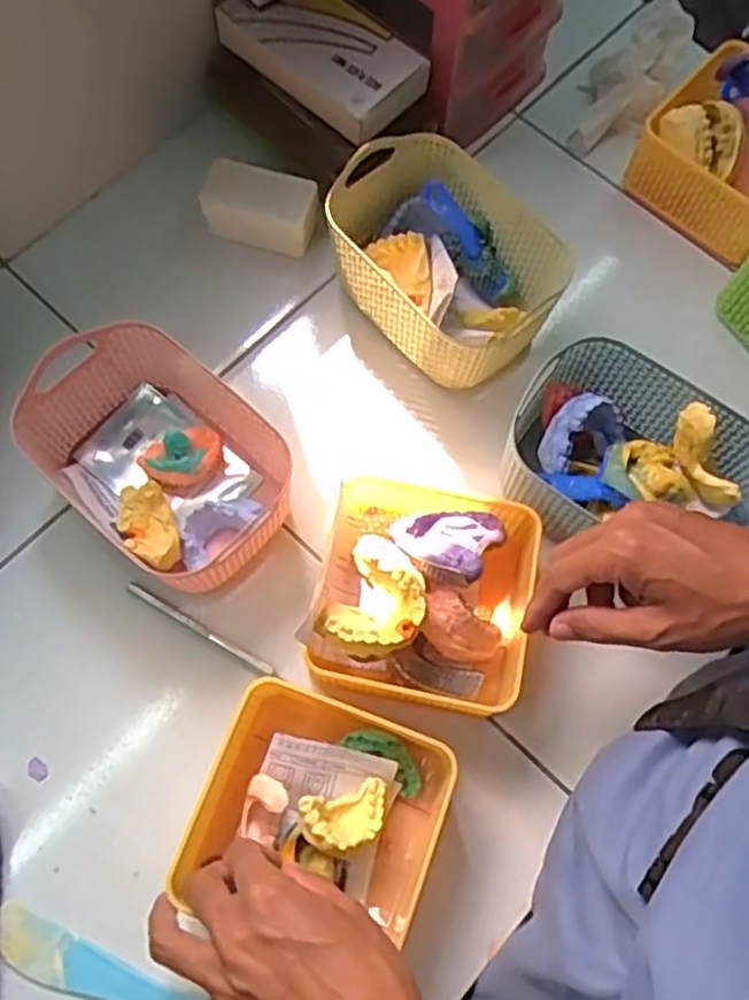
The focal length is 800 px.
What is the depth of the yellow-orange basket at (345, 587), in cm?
50.6
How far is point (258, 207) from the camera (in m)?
0.60
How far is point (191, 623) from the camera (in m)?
0.53
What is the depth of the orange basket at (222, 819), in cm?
47.0
